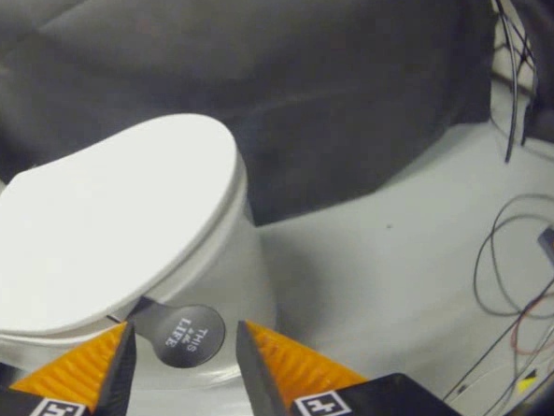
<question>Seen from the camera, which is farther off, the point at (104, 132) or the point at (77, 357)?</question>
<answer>The point at (104, 132)</answer>
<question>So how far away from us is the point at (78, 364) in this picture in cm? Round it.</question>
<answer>7cm</answer>
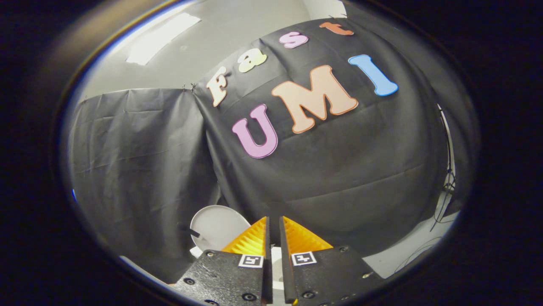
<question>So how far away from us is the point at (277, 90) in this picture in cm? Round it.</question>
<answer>70cm</answer>
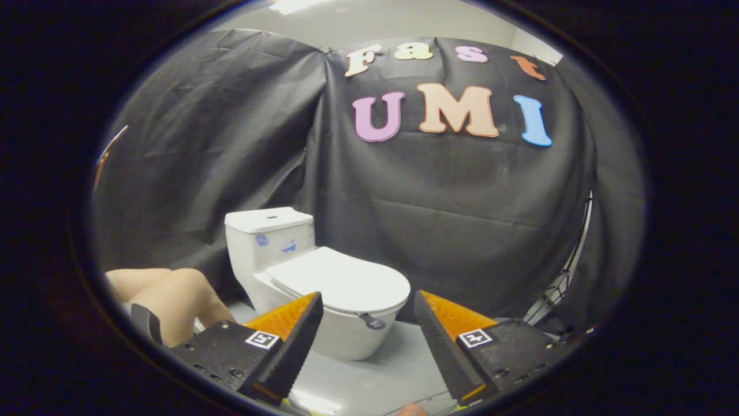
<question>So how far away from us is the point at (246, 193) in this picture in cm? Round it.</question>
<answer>65cm</answer>
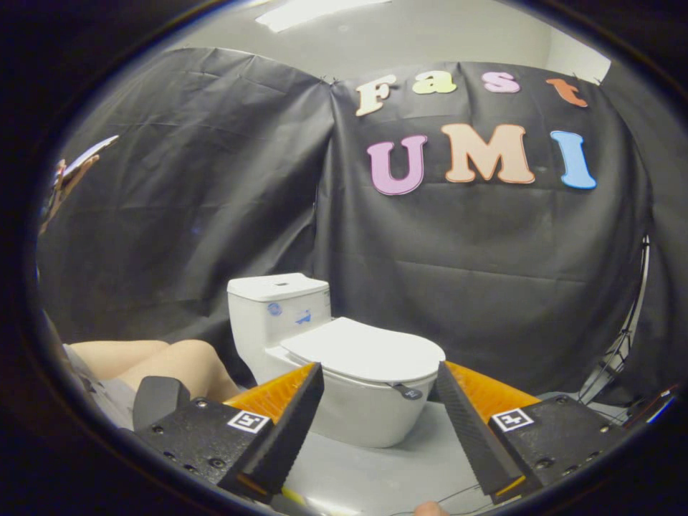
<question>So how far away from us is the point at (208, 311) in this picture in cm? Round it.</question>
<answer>67cm</answer>
